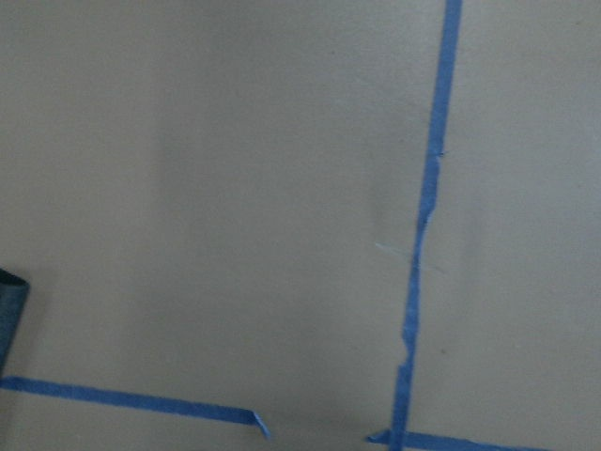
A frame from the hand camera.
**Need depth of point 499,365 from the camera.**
0.270 metres

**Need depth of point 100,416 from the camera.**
0.282 metres

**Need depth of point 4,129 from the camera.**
0.289 metres

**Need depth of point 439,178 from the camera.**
0.274 metres

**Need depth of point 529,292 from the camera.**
0.270 metres

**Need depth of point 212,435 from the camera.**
0.279 metres

